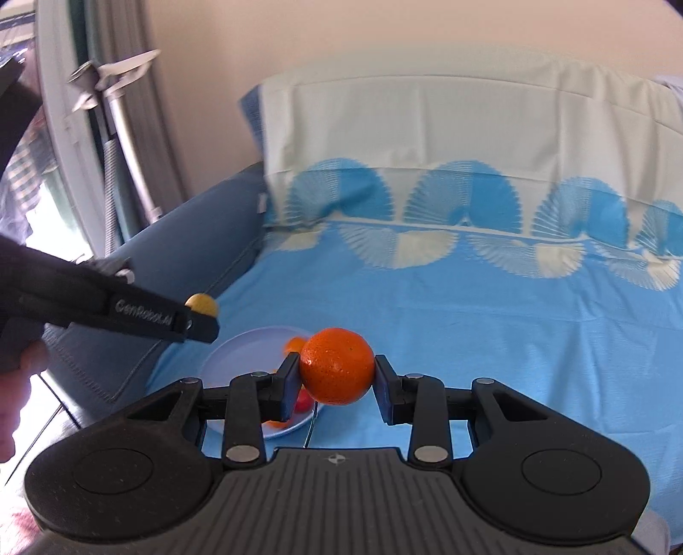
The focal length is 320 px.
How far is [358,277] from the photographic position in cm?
58.6

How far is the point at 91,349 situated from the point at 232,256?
1.196 ft

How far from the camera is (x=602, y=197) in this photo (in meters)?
0.50

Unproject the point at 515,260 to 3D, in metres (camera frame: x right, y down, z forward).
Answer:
(0.347, -0.051, 0.554)

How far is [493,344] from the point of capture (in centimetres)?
40.8

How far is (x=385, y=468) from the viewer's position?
2.14 inches

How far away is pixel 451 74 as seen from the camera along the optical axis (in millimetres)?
531

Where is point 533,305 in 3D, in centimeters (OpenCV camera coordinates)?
(31.9, 3.1, 45.1)

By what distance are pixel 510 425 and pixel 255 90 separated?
866 mm

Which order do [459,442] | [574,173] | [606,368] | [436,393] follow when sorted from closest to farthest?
[436,393]
[459,442]
[606,368]
[574,173]

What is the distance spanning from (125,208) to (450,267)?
0.93 m

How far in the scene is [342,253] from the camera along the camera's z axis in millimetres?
646

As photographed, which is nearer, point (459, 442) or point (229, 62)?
point (459, 442)

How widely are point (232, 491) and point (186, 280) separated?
0.54 m

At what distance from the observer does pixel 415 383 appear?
0.10 meters

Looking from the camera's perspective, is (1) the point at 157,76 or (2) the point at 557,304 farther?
(1) the point at 157,76

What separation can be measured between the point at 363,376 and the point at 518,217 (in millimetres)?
645

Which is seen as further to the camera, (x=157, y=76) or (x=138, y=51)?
(x=157, y=76)

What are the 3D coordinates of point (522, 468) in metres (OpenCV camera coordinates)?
(0.036, 0.036, 0.048)

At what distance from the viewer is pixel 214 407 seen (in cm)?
8.7

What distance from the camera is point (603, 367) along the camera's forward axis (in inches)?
12.61

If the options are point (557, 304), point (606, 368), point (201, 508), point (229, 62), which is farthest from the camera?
point (229, 62)

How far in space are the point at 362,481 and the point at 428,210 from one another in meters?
0.68
